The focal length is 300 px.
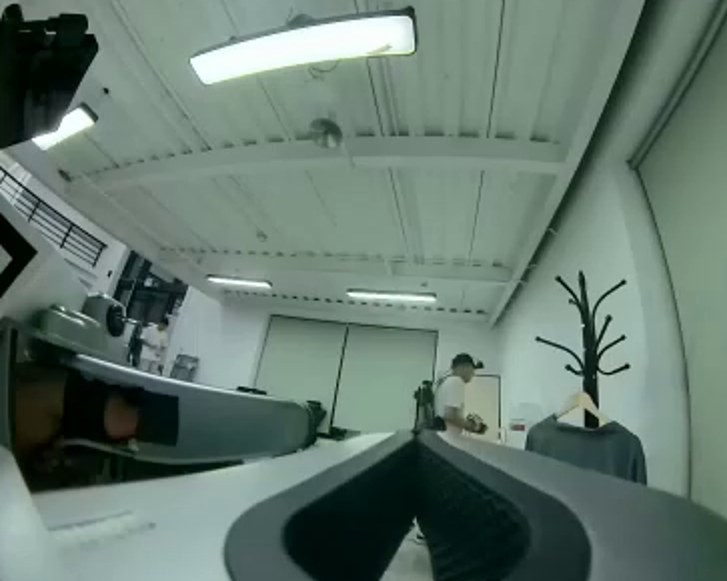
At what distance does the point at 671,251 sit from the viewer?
965mm

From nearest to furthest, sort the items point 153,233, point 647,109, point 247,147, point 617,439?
point 617,439
point 647,109
point 247,147
point 153,233

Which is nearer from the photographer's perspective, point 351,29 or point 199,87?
point 351,29

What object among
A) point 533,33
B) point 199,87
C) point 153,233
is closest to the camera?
point 533,33

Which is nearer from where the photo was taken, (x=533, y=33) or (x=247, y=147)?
(x=533, y=33)

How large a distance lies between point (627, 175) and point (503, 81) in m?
0.93

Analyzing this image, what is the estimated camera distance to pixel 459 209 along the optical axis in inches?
104.74

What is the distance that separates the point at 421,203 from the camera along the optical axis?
106.40 inches

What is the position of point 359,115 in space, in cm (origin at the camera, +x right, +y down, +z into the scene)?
(-6.6, -120.1, 192.6)

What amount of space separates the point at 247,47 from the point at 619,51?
1.79m

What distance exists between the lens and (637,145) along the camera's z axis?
3.757 feet

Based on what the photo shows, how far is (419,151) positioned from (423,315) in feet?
12.93

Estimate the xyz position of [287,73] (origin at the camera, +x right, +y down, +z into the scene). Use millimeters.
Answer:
(-541, -1370, 1711)

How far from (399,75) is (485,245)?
208.9 cm

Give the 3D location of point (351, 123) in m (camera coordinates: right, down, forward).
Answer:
(-0.121, -1.183, 2.010)

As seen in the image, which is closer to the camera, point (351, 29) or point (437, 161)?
point (351, 29)

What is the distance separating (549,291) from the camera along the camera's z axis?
244.0cm

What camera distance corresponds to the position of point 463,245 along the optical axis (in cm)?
323.5

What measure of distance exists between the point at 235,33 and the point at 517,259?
3285 millimetres

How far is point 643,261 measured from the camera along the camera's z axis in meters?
1.07

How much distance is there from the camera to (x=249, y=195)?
3070 millimetres

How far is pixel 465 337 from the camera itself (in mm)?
5159

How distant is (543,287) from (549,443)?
84.57 inches
